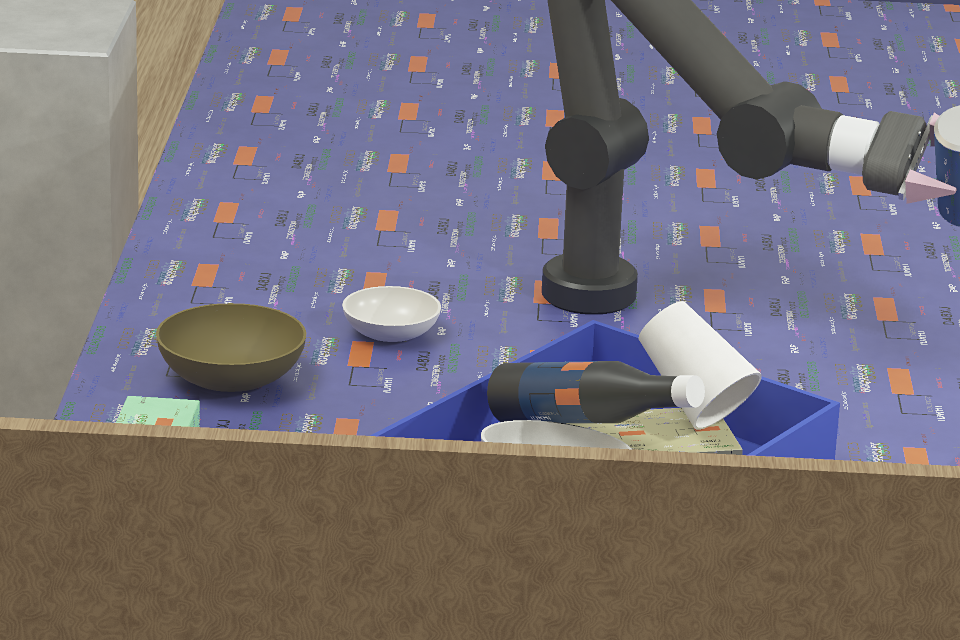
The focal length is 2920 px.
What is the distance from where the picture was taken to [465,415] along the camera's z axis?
114.04 inches

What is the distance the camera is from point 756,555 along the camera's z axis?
2.228 metres

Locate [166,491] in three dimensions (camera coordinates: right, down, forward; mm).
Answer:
(-239, 131, 2228)

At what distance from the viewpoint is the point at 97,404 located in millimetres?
2998

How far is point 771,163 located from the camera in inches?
118.98

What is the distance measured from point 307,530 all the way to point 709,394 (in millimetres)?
703

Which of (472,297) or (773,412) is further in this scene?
(472,297)

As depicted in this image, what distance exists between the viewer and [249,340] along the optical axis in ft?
10.216

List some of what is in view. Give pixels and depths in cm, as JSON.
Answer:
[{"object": "cup", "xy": [700, 357], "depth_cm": 285.2}]

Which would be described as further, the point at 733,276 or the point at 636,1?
the point at 733,276

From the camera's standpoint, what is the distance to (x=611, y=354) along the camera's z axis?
3044mm

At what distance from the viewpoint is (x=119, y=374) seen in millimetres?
3066

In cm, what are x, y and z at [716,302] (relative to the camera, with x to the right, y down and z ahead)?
(26.6, -2.0, 329.6)

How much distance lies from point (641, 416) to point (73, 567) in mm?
818

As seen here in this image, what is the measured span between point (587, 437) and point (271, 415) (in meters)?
0.356

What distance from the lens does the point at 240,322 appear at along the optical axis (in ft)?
10.233

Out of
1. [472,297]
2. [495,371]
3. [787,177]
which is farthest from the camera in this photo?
[787,177]

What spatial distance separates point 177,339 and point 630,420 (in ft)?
1.664
